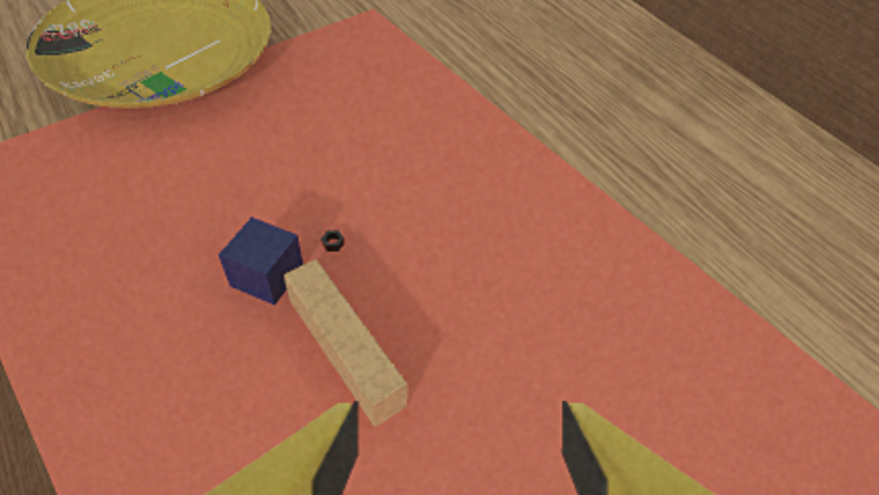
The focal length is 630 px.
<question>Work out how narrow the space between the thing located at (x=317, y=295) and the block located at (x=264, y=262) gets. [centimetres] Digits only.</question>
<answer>0.7</answer>
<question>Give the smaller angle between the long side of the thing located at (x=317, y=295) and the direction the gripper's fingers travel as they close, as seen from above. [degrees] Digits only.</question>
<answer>53</answer>
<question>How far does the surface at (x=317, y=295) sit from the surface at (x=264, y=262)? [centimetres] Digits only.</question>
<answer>3.8</answer>
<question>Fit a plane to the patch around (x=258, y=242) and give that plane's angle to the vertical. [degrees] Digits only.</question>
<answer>90</answer>
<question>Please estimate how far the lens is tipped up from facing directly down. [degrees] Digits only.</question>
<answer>38</answer>
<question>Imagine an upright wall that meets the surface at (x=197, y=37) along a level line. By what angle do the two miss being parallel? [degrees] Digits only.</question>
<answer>90</answer>
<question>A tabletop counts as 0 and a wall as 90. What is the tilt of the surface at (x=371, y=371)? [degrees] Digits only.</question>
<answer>0</answer>
